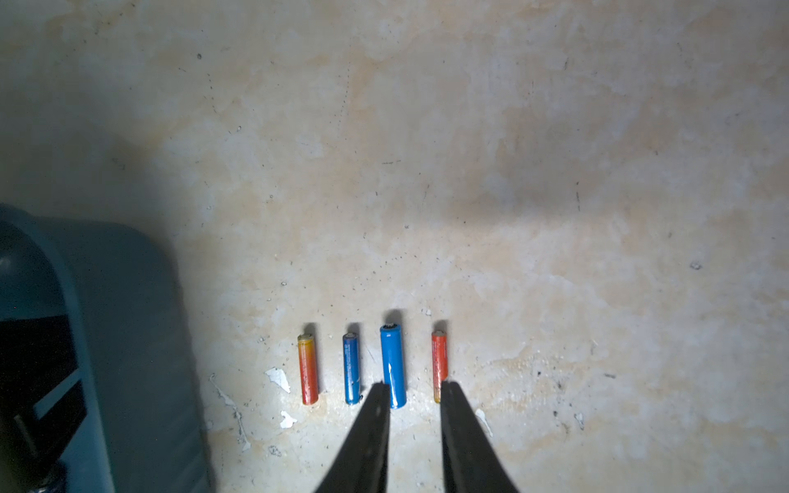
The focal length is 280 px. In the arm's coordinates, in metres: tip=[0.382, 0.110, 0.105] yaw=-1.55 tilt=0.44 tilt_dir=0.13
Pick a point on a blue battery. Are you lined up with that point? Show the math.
Blue battery: at (390, 331)
Spot straight below the gripper: (410, 319)
Gap right in the image ≈ -0.012 m
Gap up in the image ≈ -0.005 m
Image right, in the arm's axes = (cos(yaw), sin(yaw)) = (cos(-1.55), sin(-1.55)) = (0.021, -1.000)
Image up, in the arm's axes = (-sin(yaw), cos(yaw)) = (1.000, 0.021)
Move = gap right * image right + gap up * image up = -0.012 * (0.021, -1.000) + (-0.005) * (1.000, 0.021) = (-0.005, 0.012) m
Goal = tip + move = (0.382, 0.110) + (-0.005, 0.012) = (0.377, 0.122) m
Distance to move = sqrt((-0.005)^2 + 0.012^2) = 0.013 m
Lined up (within 0.02 m)? 0.013 < 0.02, so yes
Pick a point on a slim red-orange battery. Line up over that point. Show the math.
Slim red-orange battery: at (308, 365)
Spot straight below the gripper: (410, 319)
Gap right in the image ≈ -0.067 m
Gap up in the image ≈ -0.028 m
Image right, in the arm's axes = (cos(yaw), sin(yaw)) = (cos(-1.55), sin(-1.55)) = (0.021, -1.000)
Image up, in the arm's axes = (-sin(yaw), cos(yaw)) = (1.000, 0.021)
Move = gap right * image right + gap up * image up = -0.067 * (0.021, -1.000) + (-0.028) * (1.000, 0.021) = (-0.029, 0.066) m
Goal = tip + move = (0.382, 0.110) + (-0.029, 0.066) = (0.353, 0.176) m
Distance to move = sqrt((-0.029)^2 + 0.066^2) = 0.072 m
Lined up already (within 0.02 m)? 0.072 >= 0.02, so no
